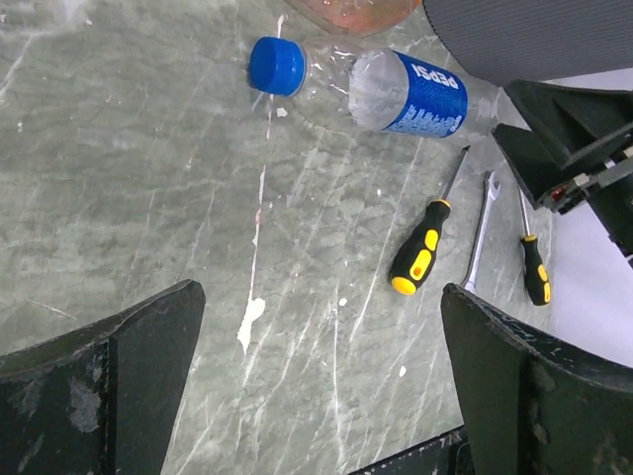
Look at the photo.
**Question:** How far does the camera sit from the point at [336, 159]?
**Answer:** About 31.4 centimeters

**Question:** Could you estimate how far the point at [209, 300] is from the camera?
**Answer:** About 24.3 centimeters

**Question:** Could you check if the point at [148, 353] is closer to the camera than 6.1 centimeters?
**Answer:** No

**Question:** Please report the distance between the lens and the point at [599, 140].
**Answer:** About 27.2 centimeters

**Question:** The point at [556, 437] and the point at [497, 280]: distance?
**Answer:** About 48.3 centimeters

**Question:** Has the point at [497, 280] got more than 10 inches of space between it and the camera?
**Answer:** Yes

